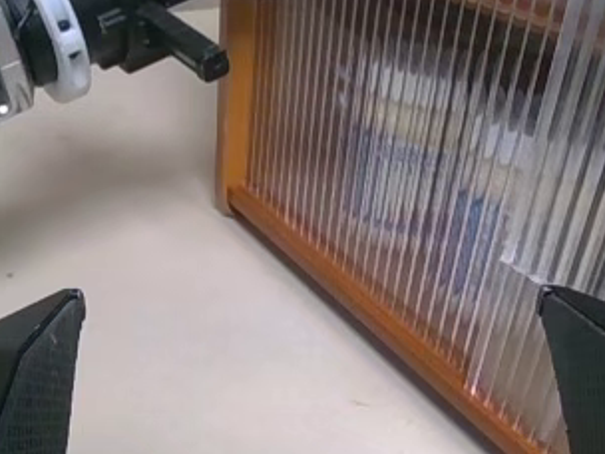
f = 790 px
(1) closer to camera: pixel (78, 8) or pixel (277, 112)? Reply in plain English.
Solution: It looks like pixel (78, 8) is nearer.
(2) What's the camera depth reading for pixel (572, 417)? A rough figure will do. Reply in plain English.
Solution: Around 0.10 metres.
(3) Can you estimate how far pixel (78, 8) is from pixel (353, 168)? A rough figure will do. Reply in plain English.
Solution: About 0.13 metres.
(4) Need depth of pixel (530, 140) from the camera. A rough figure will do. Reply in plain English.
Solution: Around 0.25 metres.
